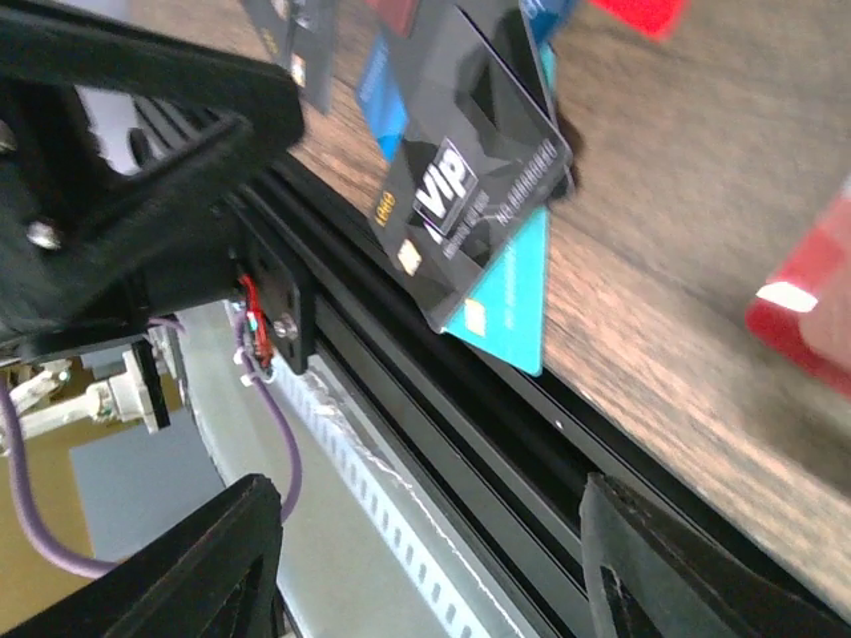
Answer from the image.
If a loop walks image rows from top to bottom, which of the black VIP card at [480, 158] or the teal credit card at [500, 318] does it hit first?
the black VIP card
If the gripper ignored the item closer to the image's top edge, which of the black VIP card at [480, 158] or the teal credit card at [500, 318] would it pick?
the teal credit card
